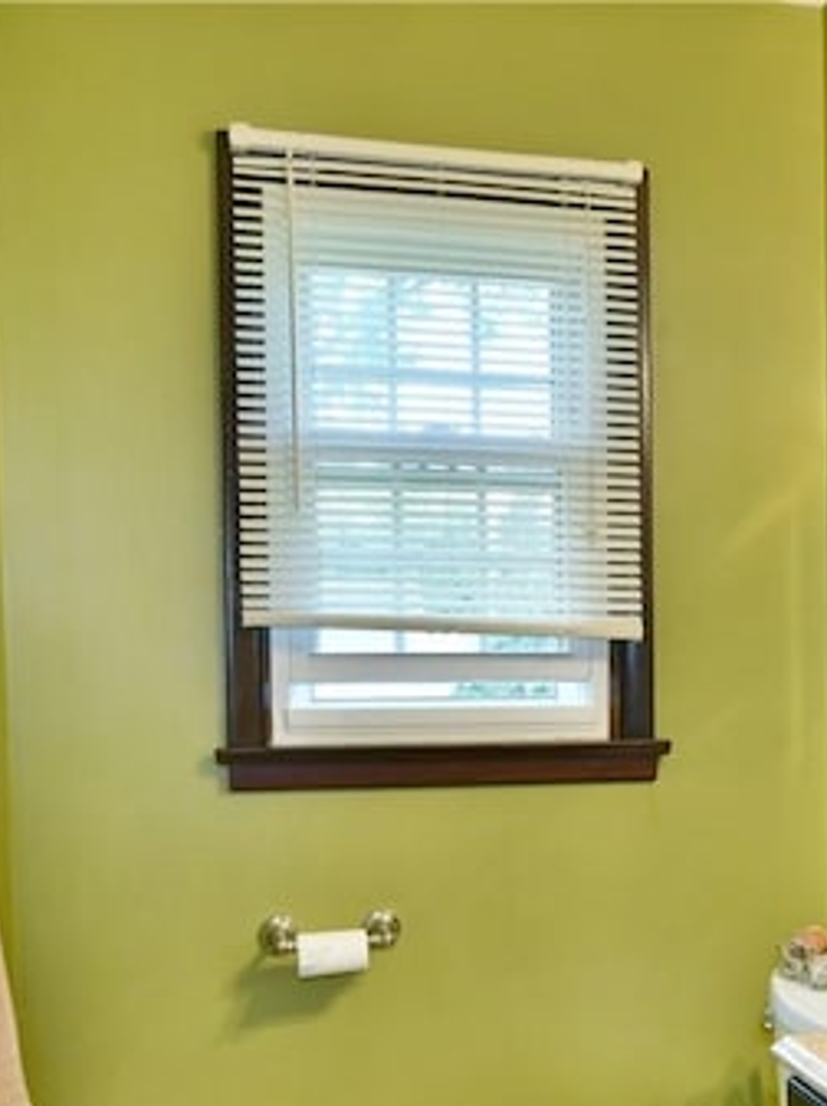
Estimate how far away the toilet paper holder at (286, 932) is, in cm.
191.6
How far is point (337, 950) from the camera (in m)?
1.879
